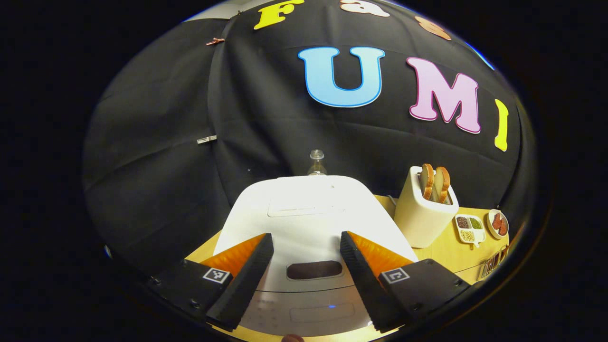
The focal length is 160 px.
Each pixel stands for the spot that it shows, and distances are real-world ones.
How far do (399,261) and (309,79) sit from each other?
0.613 meters

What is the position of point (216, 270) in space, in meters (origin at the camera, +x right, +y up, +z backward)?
(-0.057, -0.070, -0.066)

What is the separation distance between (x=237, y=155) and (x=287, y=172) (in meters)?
0.301

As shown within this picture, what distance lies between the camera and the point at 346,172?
60.5 cm

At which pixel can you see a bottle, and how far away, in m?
[317,163], 0.448 m

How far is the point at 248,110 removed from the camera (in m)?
0.608

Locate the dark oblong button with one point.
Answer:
[314, 270]

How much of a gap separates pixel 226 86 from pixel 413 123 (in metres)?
0.847

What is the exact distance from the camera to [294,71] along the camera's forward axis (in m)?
0.462

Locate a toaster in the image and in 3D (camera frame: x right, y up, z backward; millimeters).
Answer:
[423, 208], at (246, -80, -238)

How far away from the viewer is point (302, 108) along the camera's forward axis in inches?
20.98

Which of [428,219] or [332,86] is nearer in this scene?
[428,219]

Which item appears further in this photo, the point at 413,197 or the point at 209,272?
the point at 413,197

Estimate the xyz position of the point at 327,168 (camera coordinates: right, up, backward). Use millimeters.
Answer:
(93, 27, -627)

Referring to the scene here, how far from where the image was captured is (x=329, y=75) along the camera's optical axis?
1.417 ft

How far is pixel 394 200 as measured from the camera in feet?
1.735

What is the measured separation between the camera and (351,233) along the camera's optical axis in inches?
5.75

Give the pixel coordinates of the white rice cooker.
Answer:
[313,213]

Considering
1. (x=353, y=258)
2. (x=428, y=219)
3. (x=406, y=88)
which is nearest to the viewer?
(x=353, y=258)

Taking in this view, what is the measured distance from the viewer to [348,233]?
5.75 inches

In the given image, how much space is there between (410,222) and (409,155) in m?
0.315
